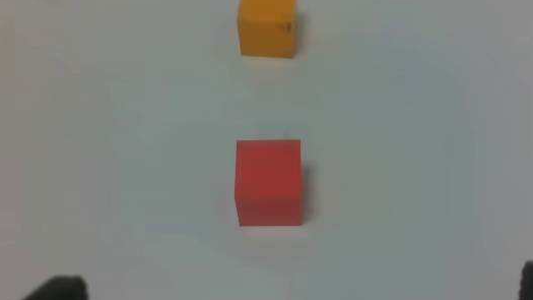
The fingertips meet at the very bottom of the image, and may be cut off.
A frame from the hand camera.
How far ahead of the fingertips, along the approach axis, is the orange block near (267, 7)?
The orange block near (267, 7): 357 mm.
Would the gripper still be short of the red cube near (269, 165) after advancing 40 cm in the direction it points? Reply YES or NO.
NO.
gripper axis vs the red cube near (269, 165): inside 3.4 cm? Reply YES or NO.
NO.
